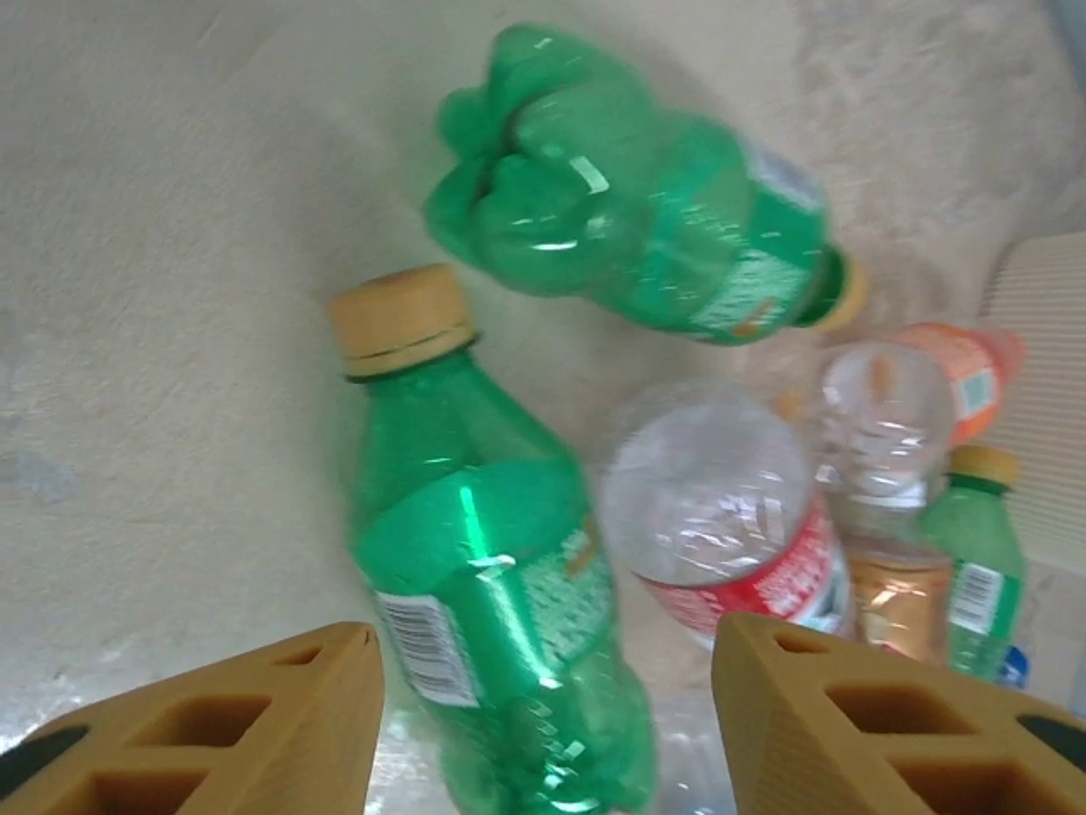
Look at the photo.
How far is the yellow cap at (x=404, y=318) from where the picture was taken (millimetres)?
139 mm
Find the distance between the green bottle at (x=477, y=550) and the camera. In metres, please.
0.141 m
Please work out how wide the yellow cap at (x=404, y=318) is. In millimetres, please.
20 mm
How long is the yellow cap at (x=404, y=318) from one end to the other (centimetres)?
2.8 cm
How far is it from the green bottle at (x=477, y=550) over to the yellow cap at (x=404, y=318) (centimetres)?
5.1 cm
